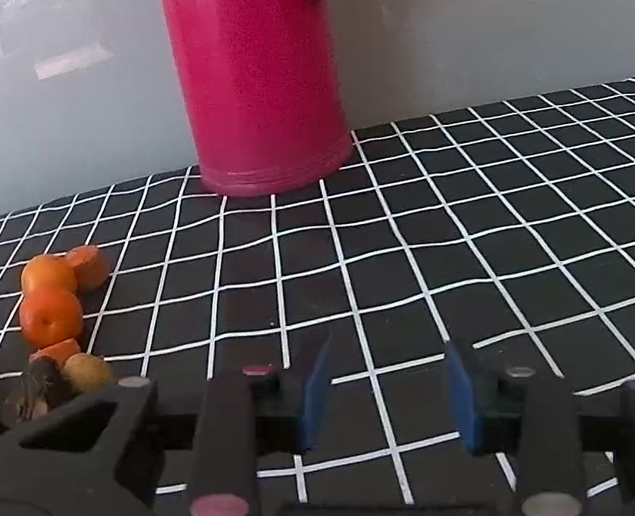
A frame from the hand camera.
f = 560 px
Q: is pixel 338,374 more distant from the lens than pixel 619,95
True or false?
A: False.
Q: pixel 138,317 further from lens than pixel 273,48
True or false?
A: False.
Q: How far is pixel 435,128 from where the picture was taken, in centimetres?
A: 48.6 cm.
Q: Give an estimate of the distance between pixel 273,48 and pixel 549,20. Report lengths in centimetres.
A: 29.4 cm.
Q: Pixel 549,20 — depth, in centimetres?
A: 49.1 cm.
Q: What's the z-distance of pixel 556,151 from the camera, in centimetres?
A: 40.7 cm.
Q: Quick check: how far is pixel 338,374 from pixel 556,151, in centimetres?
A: 26.8 cm.
